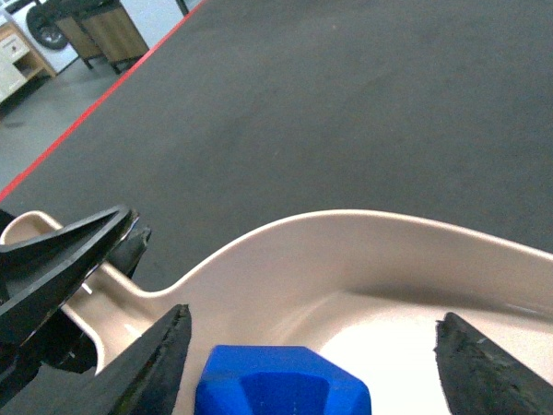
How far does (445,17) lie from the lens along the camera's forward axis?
0.650 meters

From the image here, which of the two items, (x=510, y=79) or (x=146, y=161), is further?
(x=146, y=161)

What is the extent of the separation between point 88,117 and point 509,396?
984mm

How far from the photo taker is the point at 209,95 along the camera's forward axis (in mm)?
785

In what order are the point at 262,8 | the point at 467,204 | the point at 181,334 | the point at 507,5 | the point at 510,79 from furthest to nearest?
the point at 262,8
the point at 507,5
the point at 510,79
the point at 467,204
the point at 181,334

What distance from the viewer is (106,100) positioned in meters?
0.906

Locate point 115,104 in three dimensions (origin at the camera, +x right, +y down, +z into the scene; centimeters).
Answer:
(-41.0, -26.2, 94.4)

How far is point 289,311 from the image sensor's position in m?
0.184

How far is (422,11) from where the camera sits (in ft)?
2.264

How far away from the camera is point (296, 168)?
526 mm

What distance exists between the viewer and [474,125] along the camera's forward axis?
46.3cm

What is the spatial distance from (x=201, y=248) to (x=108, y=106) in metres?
0.648

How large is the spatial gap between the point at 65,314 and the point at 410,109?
0.497 m

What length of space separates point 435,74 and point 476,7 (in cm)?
19.2

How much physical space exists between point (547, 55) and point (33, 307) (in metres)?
0.628

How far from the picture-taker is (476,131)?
456 millimetres

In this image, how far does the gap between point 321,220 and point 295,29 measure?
800mm

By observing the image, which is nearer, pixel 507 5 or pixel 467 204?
pixel 467 204

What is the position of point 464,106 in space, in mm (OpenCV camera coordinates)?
(250, -135, 491)

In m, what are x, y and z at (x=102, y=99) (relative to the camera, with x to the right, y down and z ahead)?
(-0.379, -0.237, 0.809)

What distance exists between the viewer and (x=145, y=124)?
31.78 inches

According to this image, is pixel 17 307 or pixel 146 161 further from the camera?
pixel 146 161

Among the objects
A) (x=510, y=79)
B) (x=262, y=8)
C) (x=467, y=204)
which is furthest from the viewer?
(x=262, y=8)
